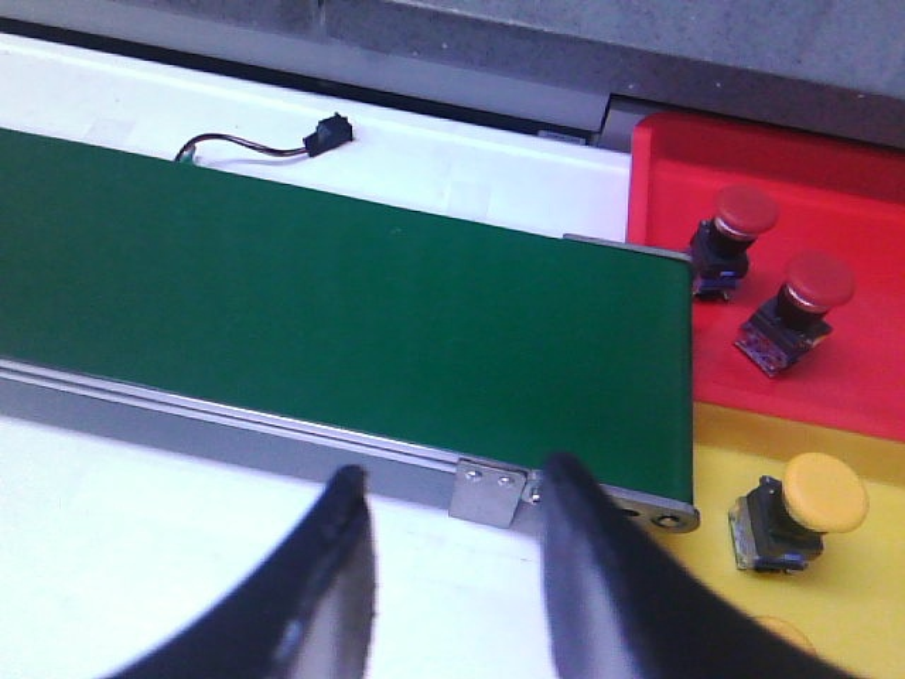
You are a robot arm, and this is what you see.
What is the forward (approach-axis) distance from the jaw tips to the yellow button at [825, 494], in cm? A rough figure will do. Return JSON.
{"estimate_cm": 18}
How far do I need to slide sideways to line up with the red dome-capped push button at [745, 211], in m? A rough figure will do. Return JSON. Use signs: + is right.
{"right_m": 0.17}
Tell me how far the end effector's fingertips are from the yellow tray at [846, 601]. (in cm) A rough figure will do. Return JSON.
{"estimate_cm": 34}
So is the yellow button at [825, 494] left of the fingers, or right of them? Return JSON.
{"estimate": "right"}
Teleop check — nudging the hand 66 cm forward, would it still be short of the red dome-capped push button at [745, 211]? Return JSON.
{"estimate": false}
